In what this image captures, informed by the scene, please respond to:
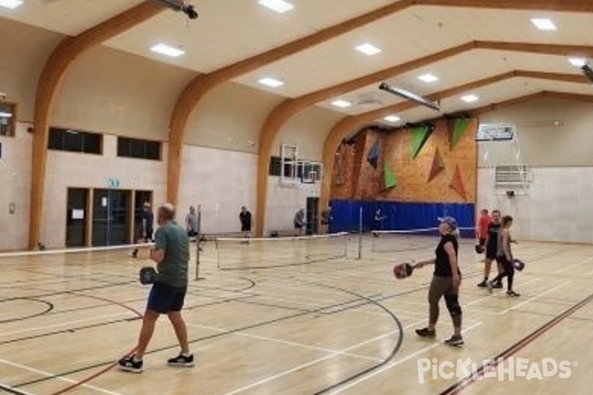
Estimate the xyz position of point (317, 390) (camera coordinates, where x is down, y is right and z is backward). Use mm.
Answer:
(1958, 210, -6146)

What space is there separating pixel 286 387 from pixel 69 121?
744 inches

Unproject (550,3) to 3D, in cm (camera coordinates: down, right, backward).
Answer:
(-523, 684, -1637)

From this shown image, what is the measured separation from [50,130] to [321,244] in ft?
41.9

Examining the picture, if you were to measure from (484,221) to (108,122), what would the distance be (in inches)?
577

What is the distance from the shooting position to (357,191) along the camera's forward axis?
131 feet

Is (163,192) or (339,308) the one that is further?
(163,192)

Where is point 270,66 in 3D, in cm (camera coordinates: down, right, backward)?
(-536, -107, -2480)

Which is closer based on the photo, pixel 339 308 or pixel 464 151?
pixel 339 308

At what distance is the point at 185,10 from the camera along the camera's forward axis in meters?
16.4

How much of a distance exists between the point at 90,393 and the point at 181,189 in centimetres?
2179

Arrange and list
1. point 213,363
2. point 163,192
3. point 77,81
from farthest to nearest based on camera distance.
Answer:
1. point 163,192
2. point 77,81
3. point 213,363

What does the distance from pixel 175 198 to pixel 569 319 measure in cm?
1914

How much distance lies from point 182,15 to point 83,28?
11.4 ft

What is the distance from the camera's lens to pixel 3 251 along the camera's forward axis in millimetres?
20609

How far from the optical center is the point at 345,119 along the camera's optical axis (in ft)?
120

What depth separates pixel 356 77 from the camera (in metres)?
27.5

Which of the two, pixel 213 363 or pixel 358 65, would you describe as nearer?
pixel 213 363

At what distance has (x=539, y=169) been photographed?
117 ft

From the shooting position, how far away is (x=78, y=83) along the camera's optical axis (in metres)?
22.2

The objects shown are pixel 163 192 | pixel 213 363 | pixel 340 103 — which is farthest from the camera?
pixel 340 103

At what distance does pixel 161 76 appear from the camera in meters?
24.5

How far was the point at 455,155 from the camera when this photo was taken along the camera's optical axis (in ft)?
126
